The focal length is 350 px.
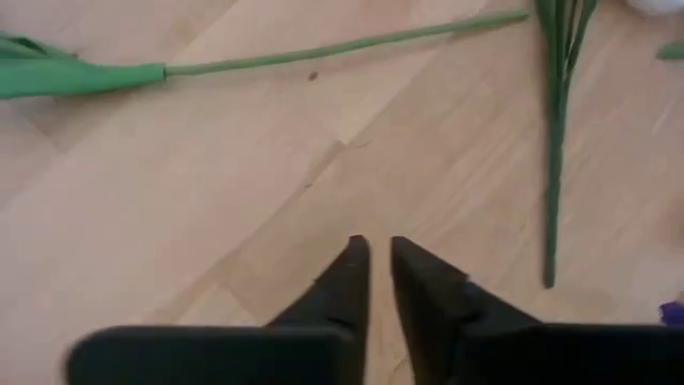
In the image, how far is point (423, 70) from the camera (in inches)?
7.18

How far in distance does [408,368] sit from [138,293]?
135mm

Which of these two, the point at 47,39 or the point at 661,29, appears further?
the point at 661,29

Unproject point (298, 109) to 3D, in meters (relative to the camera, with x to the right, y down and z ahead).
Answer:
(-0.023, -0.044, 0.176)

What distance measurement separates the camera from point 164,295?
0.539 feet

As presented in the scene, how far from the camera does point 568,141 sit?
18.5 centimetres

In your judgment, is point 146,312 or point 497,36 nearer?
point 146,312

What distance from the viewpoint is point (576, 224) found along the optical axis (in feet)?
0.590

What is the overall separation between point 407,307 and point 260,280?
0.101 metres

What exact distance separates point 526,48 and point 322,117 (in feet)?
0.393

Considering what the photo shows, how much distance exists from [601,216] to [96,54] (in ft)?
0.890

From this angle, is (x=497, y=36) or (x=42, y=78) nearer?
(x=42, y=78)

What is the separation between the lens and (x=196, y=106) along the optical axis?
6.77 inches

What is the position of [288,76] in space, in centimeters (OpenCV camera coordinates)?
(-2.9, -6.1, 17.7)

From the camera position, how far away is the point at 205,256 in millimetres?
167

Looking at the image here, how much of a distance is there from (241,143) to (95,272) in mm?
92

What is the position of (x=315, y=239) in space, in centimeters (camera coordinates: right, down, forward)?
(-1.4, 2.1, 17.1)

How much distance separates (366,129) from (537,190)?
0.311 ft

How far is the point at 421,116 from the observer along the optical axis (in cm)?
18.0

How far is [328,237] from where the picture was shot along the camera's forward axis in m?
0.171

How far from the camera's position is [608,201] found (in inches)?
7.16
